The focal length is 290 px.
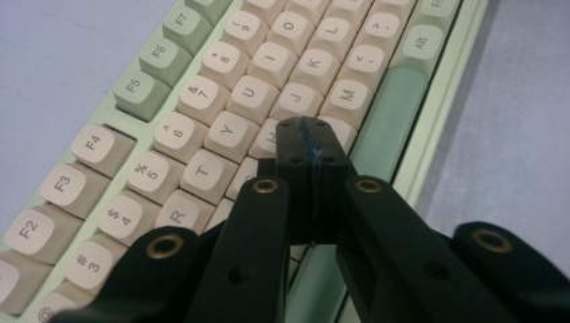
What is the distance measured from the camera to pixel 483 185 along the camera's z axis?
12.6cm

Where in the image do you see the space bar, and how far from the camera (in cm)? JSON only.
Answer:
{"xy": [386, 115], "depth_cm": 11.3}

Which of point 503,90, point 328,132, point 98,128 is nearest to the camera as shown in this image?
point 328,132

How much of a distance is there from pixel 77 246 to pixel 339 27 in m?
0.138

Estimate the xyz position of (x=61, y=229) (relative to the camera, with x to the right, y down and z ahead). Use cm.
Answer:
(-8.4, 2.5, 10.8)

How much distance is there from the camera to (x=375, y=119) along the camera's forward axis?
11.3 cm

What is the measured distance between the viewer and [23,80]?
18.8 centimetres

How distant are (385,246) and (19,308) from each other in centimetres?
12.9

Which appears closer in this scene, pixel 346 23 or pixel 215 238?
pixel 215 238

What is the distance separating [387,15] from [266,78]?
60mm

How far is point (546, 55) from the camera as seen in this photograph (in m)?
0.143

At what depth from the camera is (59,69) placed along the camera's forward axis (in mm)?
187

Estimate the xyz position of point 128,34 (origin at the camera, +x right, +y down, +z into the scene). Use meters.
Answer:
(-0.103, -0.083, 0.189)

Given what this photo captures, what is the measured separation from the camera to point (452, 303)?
1.81 inches

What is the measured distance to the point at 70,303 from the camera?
0.098m

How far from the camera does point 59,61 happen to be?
19.0cm

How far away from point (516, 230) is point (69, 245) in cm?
17.7

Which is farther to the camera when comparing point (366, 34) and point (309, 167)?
point (366, 34)
